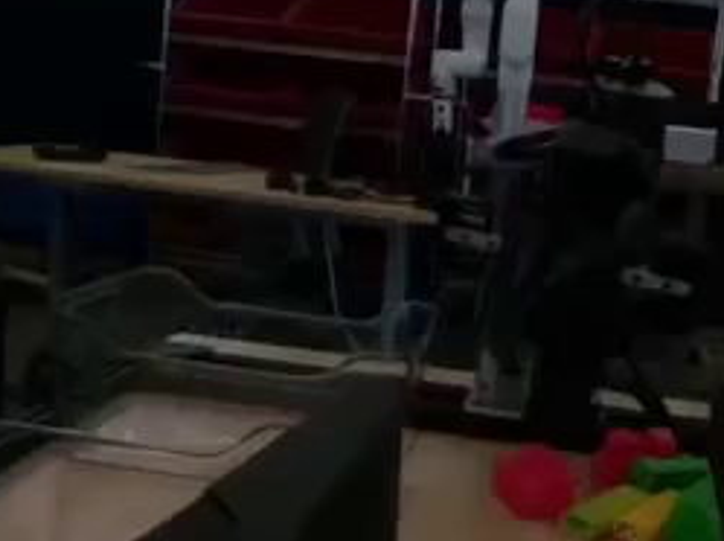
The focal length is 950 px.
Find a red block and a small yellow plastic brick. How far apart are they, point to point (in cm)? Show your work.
Red block: pixel (536, 481), depth ≈ 63.5 cm
Small yellow plastic brick: pixel (638, 527), depth ≈ 61.4 cm
Difference across the image ≈ 7.0 cm
Depth difference = 63.5 − 61.4 = 2.1 cm
Straight-line distance = √(difference across the image² + depth difference²) = √(7.0² + 2.1²) = 7.3 cm
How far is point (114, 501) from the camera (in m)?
0.587
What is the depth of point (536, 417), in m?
0.769
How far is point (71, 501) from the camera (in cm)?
58.0
